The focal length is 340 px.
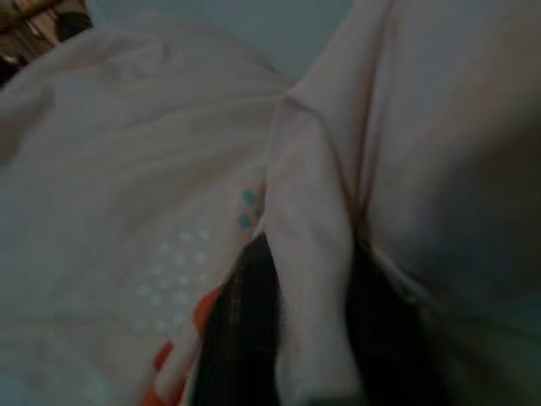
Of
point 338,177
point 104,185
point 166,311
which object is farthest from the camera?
point 104,185

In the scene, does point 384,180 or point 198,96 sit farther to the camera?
point 198,96

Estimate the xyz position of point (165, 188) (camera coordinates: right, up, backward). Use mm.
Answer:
(-54, 4, -174)

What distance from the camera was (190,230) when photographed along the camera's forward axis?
0.504ft

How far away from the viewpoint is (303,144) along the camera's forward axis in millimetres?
75

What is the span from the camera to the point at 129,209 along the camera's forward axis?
0.170 meters

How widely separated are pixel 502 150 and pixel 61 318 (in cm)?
18.3

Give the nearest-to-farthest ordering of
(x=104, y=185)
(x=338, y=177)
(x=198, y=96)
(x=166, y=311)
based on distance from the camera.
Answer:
1. (x=338, y=177)
2. (x=166, y=311)
3. (x=104, y=185)
4. (x=198, y=96)

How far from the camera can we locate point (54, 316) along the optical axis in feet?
0.525

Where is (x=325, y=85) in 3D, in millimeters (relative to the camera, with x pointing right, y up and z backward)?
(12, 24, -74)

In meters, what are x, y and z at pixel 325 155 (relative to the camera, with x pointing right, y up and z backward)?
(0.011, 0.009, -0.072)

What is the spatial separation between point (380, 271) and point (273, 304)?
0.073 ft

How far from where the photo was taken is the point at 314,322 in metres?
0.061

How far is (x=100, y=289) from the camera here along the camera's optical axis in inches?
6.15

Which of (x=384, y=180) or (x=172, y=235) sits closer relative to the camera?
(x=384, y=180)

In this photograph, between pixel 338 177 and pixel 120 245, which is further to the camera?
pixel 120 245

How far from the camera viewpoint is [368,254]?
0.072 m

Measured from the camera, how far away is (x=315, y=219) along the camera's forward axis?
6.8 cm

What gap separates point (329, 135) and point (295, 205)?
0.017m

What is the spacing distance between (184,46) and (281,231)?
0.818 feet

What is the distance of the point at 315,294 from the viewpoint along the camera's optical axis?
6.3 centimetres

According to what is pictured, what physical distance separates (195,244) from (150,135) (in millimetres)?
93

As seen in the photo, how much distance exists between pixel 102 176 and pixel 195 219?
0.071 metres
